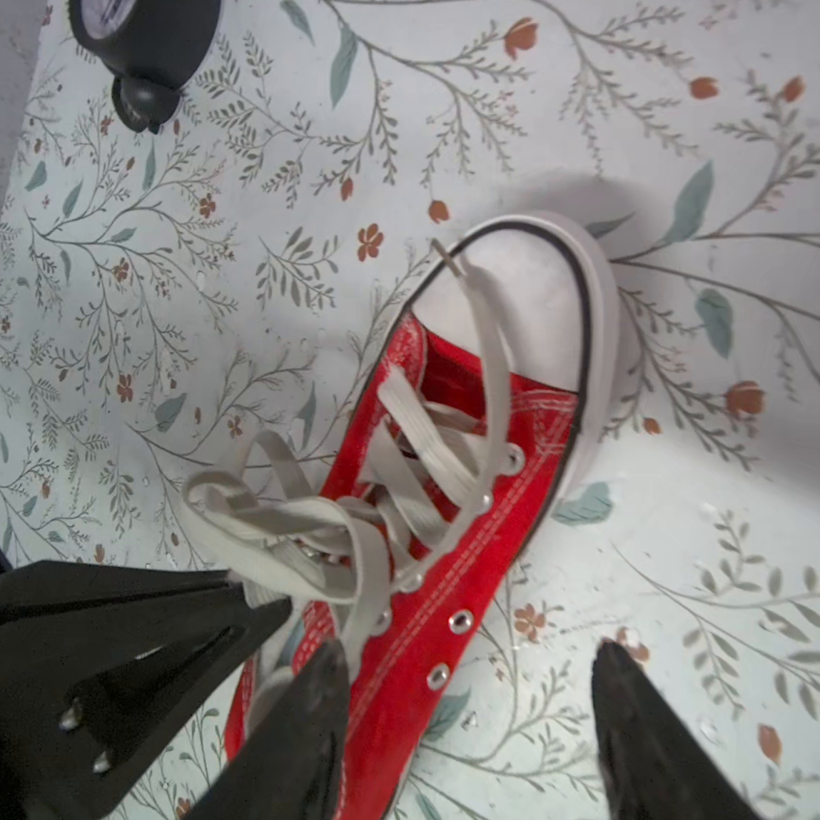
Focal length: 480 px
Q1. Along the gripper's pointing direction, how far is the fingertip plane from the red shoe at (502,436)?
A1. About 63 millimetres.

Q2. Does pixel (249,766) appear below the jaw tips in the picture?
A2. Yes.

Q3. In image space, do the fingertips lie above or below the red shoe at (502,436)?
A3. Below.

